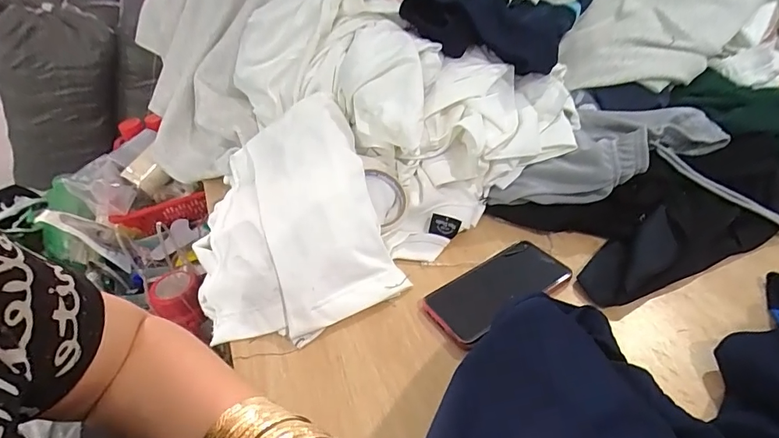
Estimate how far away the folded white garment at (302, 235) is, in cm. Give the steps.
Opposite edges: (242, 147), (316, 338)
Real span ≈ 25.9 cm
Apparent span = √((316 - 242)² + (338 - 147)²) = 205 px
Focal length ≈ 440 px
Distance = focal length · real span / apparent span = 440 · 25.9 / 205 = 55.6 cm
